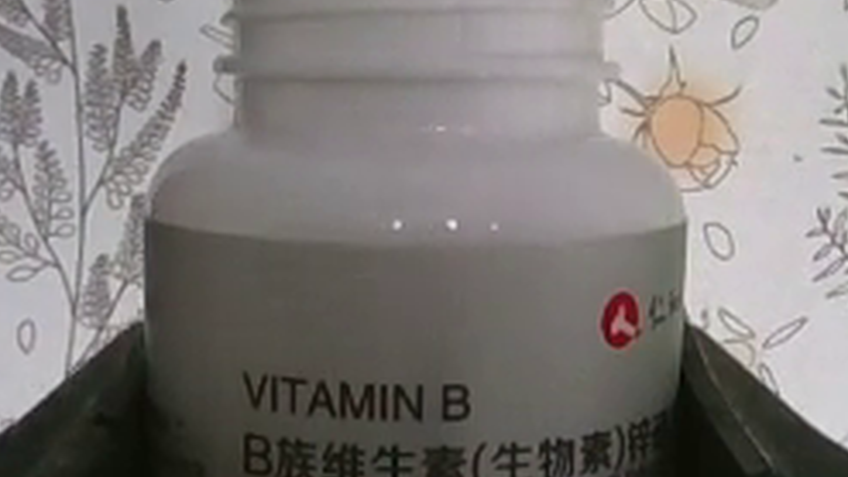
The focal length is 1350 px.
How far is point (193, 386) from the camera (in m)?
0.112
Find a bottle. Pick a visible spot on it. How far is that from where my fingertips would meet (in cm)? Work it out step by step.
Where the fingertips would meet: at (421, 353), depth ~ 14.9 cm
Bottle: at (413, 317), depth ~ 10.4 cm
Forward = object depth - fingertip depth = 10.4 - 14.9 = -4.5 cm
Right of the fingertips ~ 0.0 cm
Down from the fingertips ~ -0.9 cm
Distance = sqrt(forward**2 + right**2 + down**2) = sqrt((-4.5)**2 + 0.0**2 + (-0.9)**2) = 4.6 cm
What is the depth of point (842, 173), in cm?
24.6
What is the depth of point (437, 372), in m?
0.104
